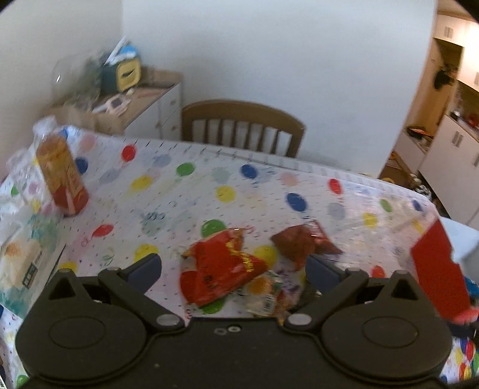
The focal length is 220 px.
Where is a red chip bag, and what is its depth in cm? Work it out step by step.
Location: (223, 268)
Opposite edges: (203, 240), (231, 291)
Span in the image = sqrt((231 - 203)^2 + (291 - 240)^2) = 58 px
Actual span: about 7.5 cm
Depth = focal length * actual span / span in the image = 220 * 7.5 / 58 = 28.4 cm
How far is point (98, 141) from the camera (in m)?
0.46
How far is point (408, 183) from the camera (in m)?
2.00
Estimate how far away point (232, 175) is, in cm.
47.6
